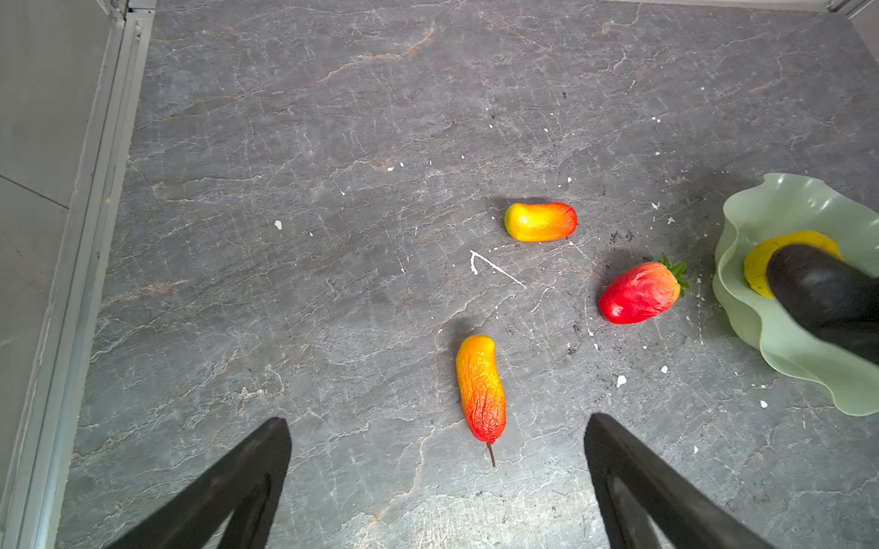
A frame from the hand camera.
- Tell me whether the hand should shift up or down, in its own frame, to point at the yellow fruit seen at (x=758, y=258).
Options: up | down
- down
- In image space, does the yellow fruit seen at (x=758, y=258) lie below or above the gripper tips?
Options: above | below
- above
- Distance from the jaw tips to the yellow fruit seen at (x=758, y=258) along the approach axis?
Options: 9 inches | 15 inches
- 9 inches
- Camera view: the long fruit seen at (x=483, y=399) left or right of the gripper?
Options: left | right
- right
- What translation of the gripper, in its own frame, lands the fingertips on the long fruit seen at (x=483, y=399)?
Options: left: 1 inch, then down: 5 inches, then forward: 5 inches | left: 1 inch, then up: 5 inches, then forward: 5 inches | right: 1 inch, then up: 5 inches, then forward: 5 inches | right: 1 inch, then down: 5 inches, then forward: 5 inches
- right: 1 inch, then down: 5 inches, then forward: 5 inches
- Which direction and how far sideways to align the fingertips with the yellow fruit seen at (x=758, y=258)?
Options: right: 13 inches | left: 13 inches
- right: 13 inches
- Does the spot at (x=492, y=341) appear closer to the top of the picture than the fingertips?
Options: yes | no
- yes
